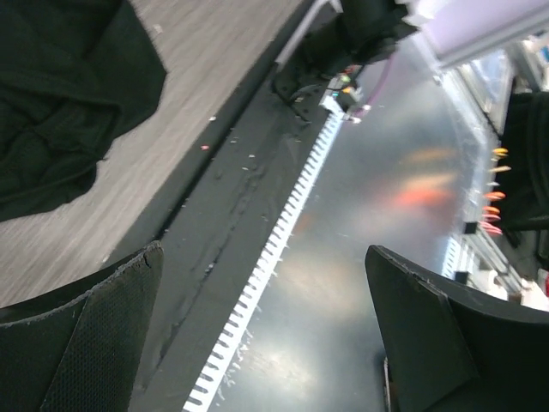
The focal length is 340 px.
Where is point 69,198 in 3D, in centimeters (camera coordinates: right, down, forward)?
(-16.3, -0.7, 26.5)

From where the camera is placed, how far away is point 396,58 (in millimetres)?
604

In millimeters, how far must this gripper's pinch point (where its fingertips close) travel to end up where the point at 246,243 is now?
225

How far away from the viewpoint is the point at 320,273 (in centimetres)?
43.2

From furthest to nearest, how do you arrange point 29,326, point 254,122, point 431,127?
1. point 431,127
2. point 254,122
3. point 29,326

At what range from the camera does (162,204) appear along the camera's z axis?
32.4 cm

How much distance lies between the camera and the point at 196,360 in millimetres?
322

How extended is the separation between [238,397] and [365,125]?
41.3cm

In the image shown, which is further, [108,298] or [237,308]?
[237,308]

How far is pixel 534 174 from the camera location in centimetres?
95.2

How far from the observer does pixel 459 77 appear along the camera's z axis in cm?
75.8

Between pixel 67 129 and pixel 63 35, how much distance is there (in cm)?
6.8

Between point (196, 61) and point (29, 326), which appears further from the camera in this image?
point (196, 61)

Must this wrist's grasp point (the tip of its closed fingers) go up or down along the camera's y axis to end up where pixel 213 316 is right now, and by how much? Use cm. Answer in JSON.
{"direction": "down", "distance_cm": 9.1}

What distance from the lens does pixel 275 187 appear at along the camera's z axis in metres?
0.40

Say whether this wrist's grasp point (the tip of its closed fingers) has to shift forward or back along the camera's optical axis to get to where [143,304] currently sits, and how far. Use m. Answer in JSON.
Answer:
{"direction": "back", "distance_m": 0.028}

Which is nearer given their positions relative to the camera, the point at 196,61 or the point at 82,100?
the point at 82,100

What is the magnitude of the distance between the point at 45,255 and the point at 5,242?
0.03 m

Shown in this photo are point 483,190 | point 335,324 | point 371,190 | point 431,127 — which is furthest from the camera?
point 483,190

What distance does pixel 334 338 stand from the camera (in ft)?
1.42

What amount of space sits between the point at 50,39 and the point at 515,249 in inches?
143.07

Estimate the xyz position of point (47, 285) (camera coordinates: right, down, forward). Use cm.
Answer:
(-17.8, 6.1, 26.0)

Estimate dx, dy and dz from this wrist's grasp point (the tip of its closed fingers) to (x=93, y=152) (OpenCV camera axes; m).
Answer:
(-0.144, -0.063, 0.122)

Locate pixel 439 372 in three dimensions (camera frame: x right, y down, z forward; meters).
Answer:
(0.042, 0.042, 0.086)

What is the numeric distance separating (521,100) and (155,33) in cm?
107.1

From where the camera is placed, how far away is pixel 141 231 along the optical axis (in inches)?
12.17

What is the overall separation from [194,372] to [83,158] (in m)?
0.22
